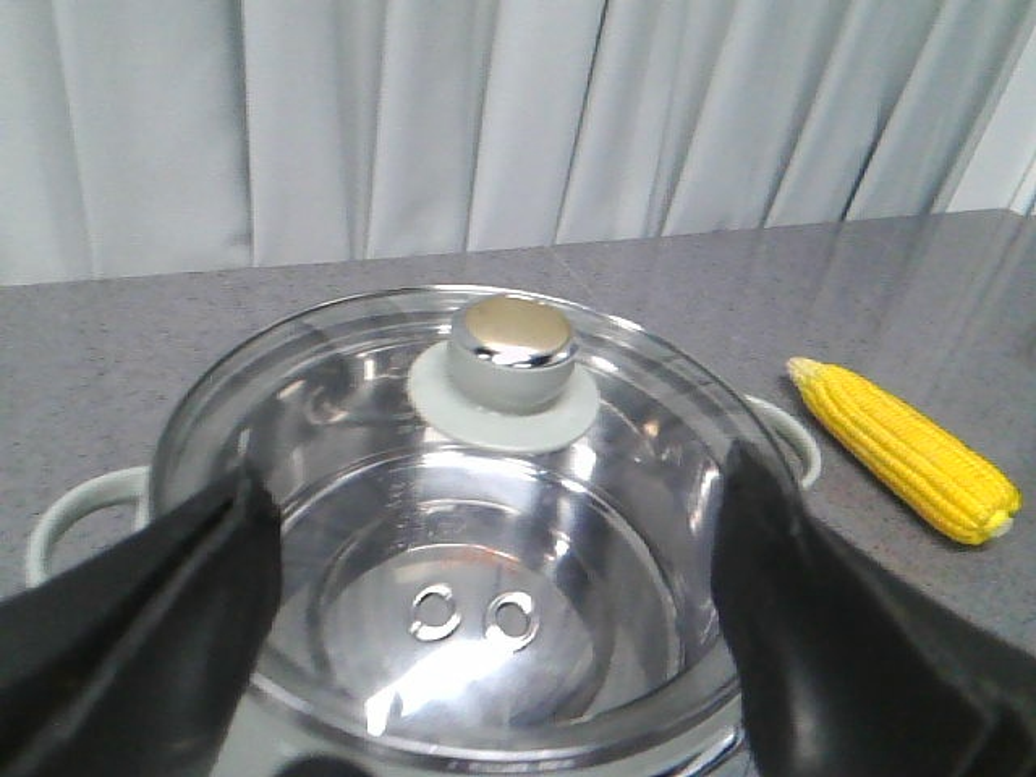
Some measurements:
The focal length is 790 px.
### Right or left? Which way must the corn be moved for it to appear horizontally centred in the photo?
left

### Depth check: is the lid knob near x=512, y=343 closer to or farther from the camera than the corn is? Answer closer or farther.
closer

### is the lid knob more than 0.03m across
yes

